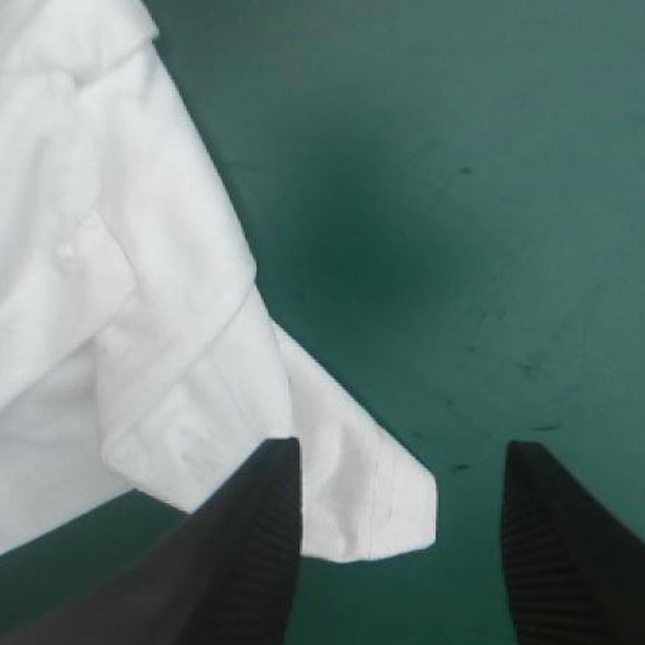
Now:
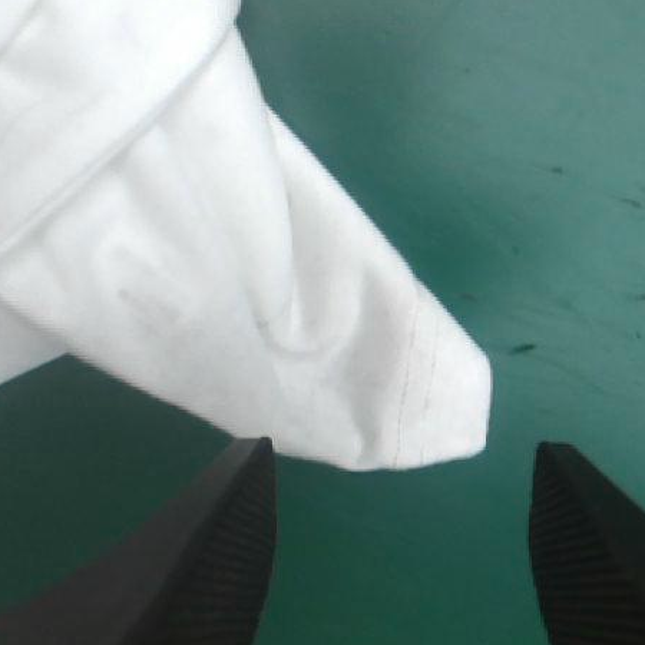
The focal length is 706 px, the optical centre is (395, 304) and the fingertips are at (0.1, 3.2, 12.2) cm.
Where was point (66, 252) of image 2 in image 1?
[150, 435]
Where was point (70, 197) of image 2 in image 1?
[155, 403]
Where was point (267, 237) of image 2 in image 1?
[275, 409]
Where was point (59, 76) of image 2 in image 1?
[147, 331]
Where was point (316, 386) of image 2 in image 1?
[311, 503]
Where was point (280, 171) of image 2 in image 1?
[283, 365]
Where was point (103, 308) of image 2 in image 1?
[172, 467]
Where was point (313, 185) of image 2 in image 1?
[305, 370]
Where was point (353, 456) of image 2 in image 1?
[339, 552]
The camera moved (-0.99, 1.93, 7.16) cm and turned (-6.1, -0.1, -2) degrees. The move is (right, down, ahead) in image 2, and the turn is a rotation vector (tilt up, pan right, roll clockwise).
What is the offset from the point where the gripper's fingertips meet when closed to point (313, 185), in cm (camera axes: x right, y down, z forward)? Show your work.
Match in image 1: (305, 370)
Lens distortion: small
Without the rotation = (305, 370) rotated by (6.1, 0.1, 2) degrees = (306, 292)
Parallax in y = 292 - 185 = 107 px
Pixels from centre = 292 - 304 = -12 px
Depth = (focal length * move down - pixels from centre * move ahead) / parallax = (706 * 1.93 - (-12) * 7.16) / 107 = (1362.58 - (-85.92)) / 107 = 1448.5 / 107 = 13.5 cm
Right of the camera = (x - centre x) * depth / focal length = (313 - 395) * 13.5 / 706 = -1.6 cm
Down from the camera = (y - centre y) * depth / focal length = (185 - 304) * 13.5 / 706 = -2.3 cm
Offset = (right, down, depth) - fingertips = (-1.6, -2.3, 13.5) - (0.1, 3.2, 12.2) = (-1.7, -5.5, 1.3) cm
Is that point where the fingertips would close? no
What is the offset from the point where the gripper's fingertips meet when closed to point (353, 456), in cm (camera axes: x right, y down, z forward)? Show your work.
Match in image 1: (339, 552)
Lens distortion: small, but there's too little parallax to triangulate reliably
Depth by eye ≈ 16.3 cm
Right of the camera = (x - centre x) * depth / focal length = (353 - 395) * 16.3 / 706 = -1.0 cm
Down from the camera = (y - centre y) * depth / focal length = (456 - 304) * 16.3 / 706 = 3.5 cm
Offset = (right, down, depth) - fingertips = (-1.0, 3.5, 16.3) - (0.1, 3.2, 12.2) = (-1.1, 0.3, 4.1) cm
Is that point where the fingertips would close? no
